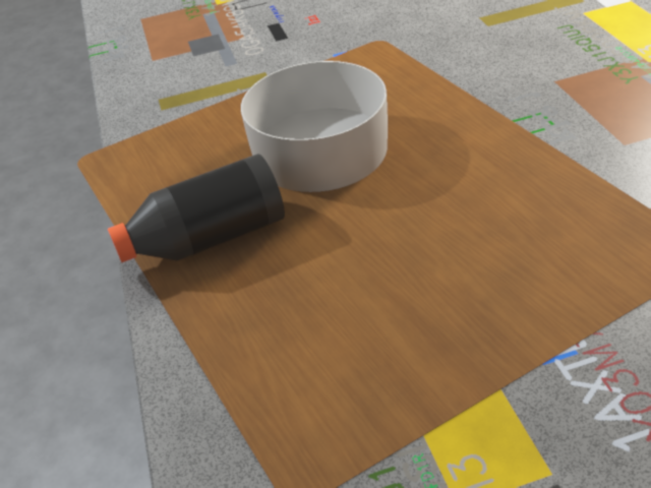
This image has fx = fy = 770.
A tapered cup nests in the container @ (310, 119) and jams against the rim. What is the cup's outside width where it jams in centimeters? 13.1
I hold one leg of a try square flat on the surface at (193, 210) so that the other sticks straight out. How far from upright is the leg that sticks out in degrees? 45
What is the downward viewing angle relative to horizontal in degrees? 42
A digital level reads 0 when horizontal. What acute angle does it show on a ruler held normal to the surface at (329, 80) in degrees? 2
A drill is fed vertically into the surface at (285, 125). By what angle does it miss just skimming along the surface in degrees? 89
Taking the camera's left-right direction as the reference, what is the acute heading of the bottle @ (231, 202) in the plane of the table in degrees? 26
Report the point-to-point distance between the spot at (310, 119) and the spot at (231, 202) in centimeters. 18.8
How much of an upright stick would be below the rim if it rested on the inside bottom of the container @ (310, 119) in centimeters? 5.2
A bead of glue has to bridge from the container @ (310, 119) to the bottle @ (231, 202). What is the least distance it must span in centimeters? 1.6
